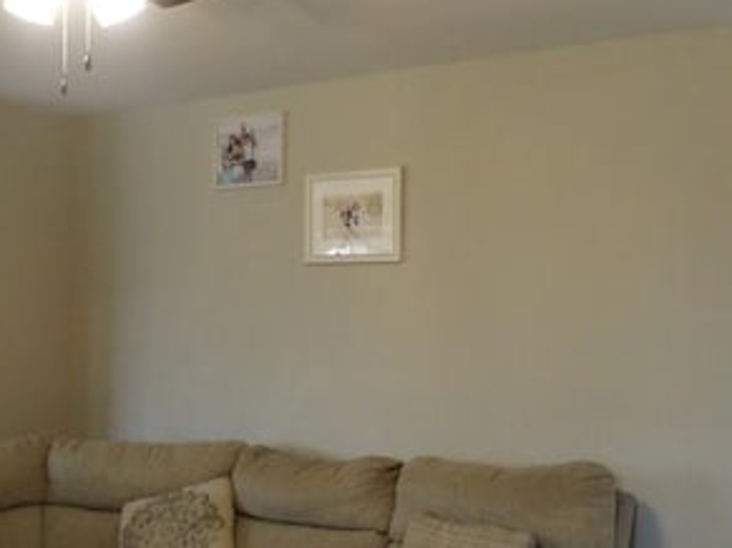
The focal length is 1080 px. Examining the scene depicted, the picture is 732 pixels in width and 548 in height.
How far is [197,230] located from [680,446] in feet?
7.61

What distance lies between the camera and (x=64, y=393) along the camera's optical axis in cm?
510

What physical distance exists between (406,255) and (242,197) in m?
0.89

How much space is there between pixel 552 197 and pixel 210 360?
173 cm

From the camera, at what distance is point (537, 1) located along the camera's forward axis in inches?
127

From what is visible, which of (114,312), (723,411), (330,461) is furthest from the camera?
(114,312)

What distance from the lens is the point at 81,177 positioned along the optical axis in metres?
5.16

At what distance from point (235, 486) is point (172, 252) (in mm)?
1244

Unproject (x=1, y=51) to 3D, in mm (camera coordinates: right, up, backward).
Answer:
(-1295, 786, -3942)

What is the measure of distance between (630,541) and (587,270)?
2.97 ft

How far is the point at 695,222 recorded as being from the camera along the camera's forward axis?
11.3 ft

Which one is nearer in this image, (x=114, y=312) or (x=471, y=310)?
(x=471, y=310)

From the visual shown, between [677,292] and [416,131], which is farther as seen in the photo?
[416,131]

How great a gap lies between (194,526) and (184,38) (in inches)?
67.3

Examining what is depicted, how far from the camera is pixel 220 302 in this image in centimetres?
465

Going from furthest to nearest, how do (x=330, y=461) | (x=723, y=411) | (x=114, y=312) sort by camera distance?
(x=114, y=312)
(x=330, y=461)
(x=723, y=411)

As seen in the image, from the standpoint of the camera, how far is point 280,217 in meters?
4.50

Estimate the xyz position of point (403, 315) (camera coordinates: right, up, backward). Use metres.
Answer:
(0.14, -0.16, -4.08)

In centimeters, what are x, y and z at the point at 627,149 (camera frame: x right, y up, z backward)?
(86, 41, -358)

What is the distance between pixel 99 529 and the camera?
4177 mm

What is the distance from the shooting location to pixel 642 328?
351 cm

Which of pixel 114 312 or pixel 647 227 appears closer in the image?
pixel 647 227

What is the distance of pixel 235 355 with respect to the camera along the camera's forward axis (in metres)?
4.59
